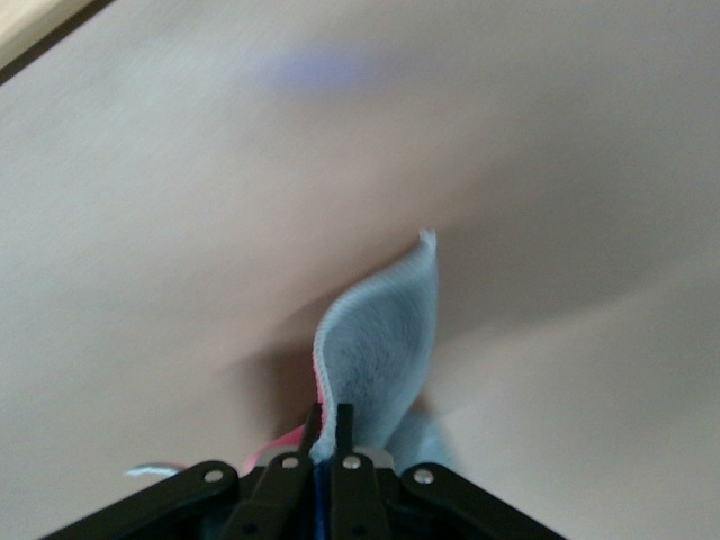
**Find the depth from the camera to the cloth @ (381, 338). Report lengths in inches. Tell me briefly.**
Approximately 7.0 inches.

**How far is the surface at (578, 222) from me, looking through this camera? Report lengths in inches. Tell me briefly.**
7.2 inches or so.

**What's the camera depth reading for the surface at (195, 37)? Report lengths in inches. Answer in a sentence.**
The surface at (195, 37) sits about 5.8 inches away.

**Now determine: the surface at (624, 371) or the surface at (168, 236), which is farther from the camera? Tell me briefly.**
The surface at (624, 371).

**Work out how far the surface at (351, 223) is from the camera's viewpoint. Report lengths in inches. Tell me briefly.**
Around 7.0 inches.

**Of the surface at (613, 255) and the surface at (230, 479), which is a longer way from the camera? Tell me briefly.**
Probably the surface at (613, 255).

